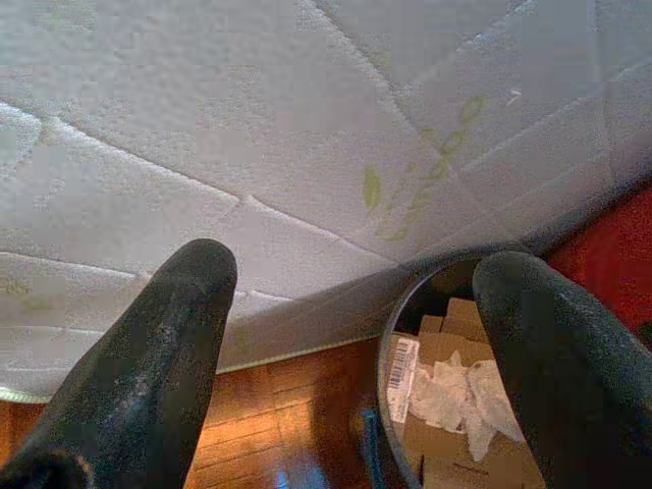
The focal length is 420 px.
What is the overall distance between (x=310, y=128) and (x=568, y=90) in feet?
0.514

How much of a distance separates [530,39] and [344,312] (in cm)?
35.7

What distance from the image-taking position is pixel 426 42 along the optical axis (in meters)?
0.184

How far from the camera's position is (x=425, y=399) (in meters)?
0.474

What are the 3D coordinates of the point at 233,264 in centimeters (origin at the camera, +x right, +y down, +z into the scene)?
(-2.3, 0.4, 10.0)

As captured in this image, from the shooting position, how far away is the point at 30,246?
23.6cm

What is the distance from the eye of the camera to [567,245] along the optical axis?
0.456 meters

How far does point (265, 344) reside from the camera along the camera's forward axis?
0.531m

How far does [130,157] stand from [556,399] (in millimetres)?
197

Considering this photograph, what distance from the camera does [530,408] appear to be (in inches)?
3.03

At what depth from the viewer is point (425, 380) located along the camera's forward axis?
48.3cm

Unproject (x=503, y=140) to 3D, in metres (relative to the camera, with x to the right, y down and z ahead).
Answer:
(0.115, -0.070, 0.268)

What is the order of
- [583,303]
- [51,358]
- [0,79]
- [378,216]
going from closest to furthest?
[583,303] → [0,79] → [378,216] → [51,358]

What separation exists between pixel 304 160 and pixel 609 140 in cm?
23.7

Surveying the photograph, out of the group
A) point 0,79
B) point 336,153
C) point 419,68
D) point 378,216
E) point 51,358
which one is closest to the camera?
point 0,79

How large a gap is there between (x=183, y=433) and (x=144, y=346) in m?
0.017

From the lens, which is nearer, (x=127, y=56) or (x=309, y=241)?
(x=127, y=56)

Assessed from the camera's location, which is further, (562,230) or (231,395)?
(231,395)

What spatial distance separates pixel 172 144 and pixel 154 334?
0.154 m

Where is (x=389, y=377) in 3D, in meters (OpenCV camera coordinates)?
(0.070, 0.147, 0.461)

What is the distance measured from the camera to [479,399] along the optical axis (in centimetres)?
47.5

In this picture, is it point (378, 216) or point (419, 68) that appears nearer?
point (419, 68)

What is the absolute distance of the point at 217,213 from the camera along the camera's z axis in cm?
25.6
